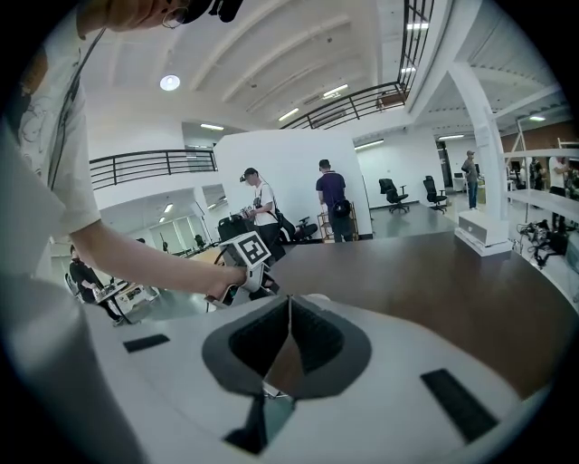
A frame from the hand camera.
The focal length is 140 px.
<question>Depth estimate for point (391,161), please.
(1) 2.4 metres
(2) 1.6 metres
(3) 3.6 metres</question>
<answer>(3) 3.6 metres</answer>
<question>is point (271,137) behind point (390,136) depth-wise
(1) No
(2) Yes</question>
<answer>(1) No</answer>
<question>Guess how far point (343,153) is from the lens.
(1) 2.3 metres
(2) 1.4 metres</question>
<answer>(1) 2.3 metres</answer>
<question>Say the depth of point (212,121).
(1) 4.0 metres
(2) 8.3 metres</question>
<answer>(1) 4.0 metres</answer>
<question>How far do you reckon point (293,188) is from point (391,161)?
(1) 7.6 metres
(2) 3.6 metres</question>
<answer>(2) 3.6 metres</answer>
